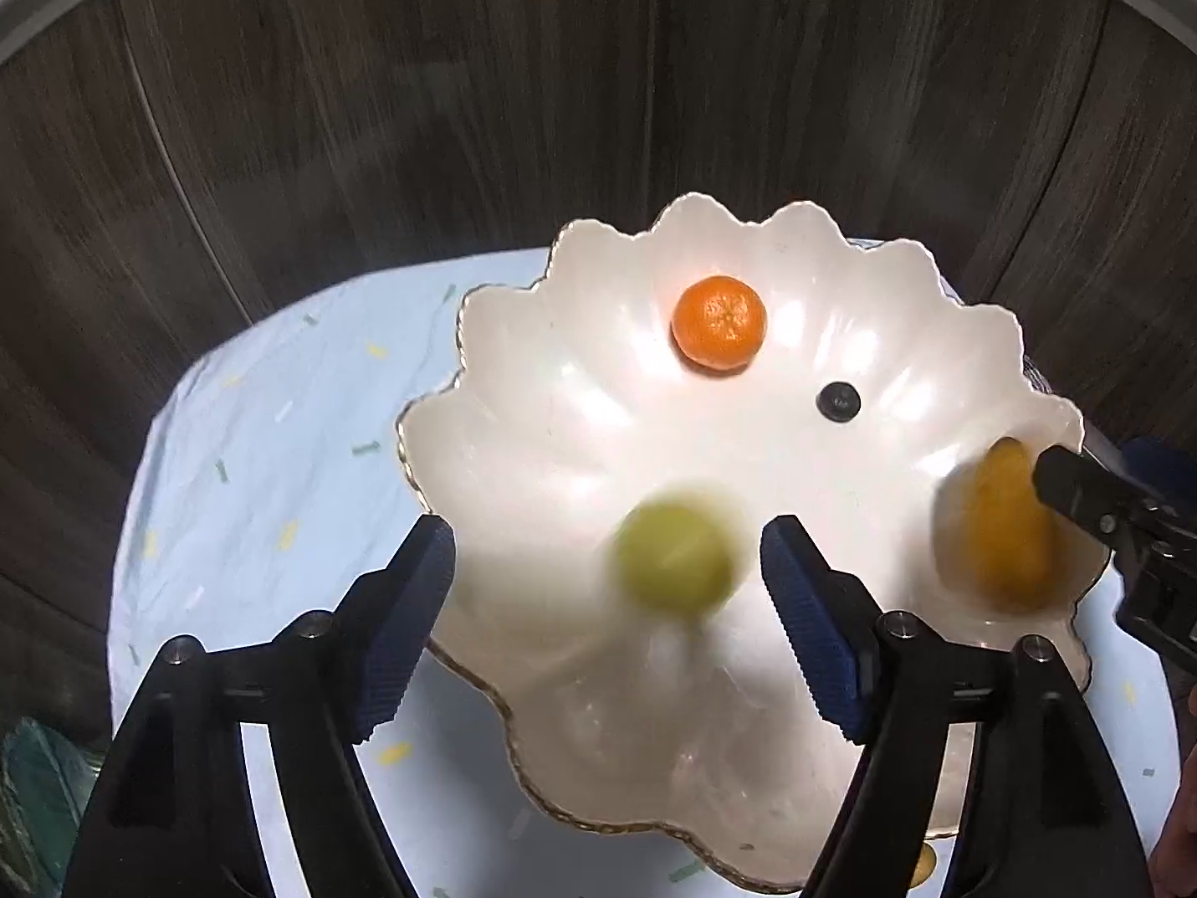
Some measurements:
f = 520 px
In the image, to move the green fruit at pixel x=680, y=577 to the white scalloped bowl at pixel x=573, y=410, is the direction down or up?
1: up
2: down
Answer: 1: up
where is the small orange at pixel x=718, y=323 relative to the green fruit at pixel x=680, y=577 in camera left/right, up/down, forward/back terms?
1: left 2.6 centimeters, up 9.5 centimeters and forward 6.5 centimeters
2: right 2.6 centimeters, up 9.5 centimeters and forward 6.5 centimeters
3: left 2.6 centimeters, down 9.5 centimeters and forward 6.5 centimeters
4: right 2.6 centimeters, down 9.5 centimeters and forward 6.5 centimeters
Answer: 2: right 2.6 centimeters, up 9.5 centimeters and forward 6.5 centimeters
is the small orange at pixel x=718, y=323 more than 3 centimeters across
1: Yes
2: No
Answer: 1: Yes
